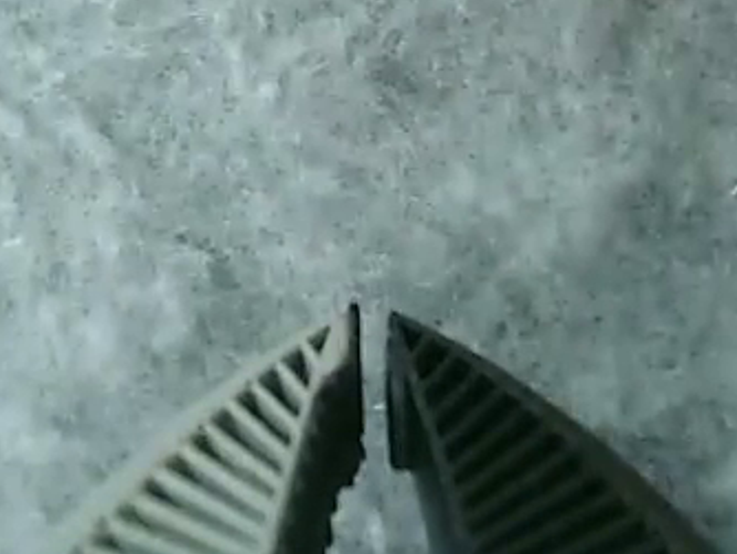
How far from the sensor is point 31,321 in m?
0.189

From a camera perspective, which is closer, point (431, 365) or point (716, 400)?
point (431, 365)

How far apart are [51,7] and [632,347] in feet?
0.419

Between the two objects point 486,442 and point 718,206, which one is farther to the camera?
point 718,206

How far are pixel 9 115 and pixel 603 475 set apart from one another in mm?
143

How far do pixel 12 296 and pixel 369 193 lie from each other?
6.8 centimetres

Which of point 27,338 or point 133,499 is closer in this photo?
point 133,499

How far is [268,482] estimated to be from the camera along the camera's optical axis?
10.4 centimetres

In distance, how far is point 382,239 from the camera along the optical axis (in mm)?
182

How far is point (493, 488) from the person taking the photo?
0.330 ft

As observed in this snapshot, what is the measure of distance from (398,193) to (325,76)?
0.088 feet

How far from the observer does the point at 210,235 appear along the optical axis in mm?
187

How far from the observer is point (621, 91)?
18.0 cm

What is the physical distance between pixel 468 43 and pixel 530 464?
4.09 inches

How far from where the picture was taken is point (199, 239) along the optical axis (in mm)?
187

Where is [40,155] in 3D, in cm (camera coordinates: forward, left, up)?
(19.4, 6.1, 2.3)

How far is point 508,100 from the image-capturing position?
0.599 feet

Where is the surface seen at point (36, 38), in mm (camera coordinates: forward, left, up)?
(197, 63, 46)

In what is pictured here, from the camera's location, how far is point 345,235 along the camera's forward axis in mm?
183

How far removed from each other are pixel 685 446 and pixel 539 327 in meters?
0.032

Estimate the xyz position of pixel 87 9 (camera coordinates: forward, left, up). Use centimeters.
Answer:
(19.7, 5.4, 5.2)
